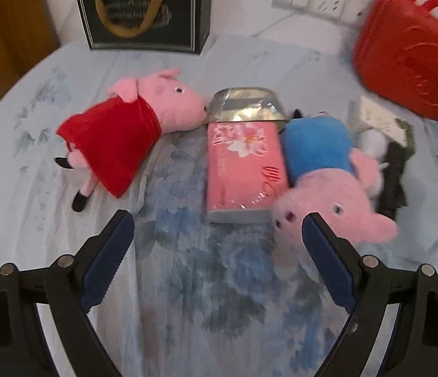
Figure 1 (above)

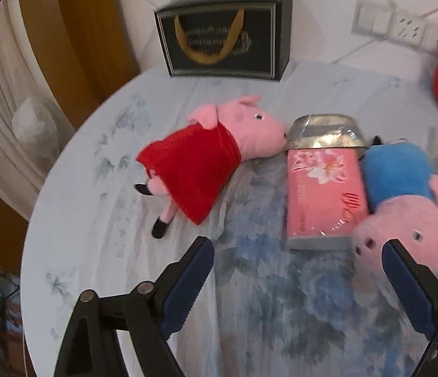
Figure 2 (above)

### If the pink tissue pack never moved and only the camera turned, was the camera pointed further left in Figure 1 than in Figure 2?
No

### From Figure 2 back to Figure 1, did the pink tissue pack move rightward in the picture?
No

